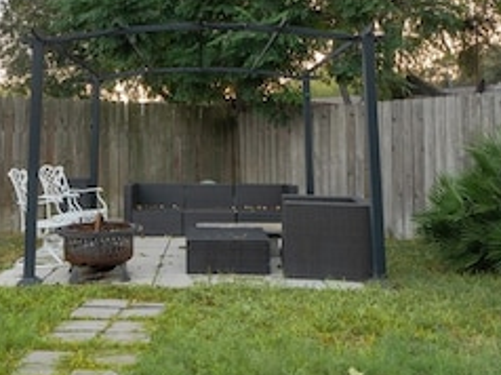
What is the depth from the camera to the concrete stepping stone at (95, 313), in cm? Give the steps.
Opposite edges: (72, 312), (118, 313)
Physical size across the line of sight: about 29.9 cm
Size in the image = sqrt((118 - 72)^2 + (313 - 312)^2) = 46 px
Focal length: about 670 px
Distance from the camera = focal length * physical size / size in the image = 670 * 29.9 / 46 = 435.5 cm
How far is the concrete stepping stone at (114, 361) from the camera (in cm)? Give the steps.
Opposite edges: (92, 358), (137, 358)
Physical size across the line of sight: about 22.2 cm
Size in the image = 137 - 92 = 45 px
Distance from the camera = focal length * physical size / size in the image = 670 * 22.2 / 45 = 330.5 cm
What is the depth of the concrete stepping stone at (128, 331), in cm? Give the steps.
Opposite edges: (101, 336), (149, 337)
Physical size across the line of sight: about 27.5 cm
Size in the image = sqrt((149 - 101)^2 + (337 - 336)^2) = 48 px
Distance from the camera = focal length * physical size / size in the image = 670 * 27.5 / 48 = 383.9 cm
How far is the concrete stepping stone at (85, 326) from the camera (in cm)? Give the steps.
Opposite edges: (56, 327), (106, 326)
Physical size across the line of sight: about 29.8 cm
Size in the image = sqrt((106 - 56)^2 + (327 - 326)^2) = 50 px
Distance from the camera = focal length * physical size / size in the image = 670 * 29.8 / 50 = 399.3 cm
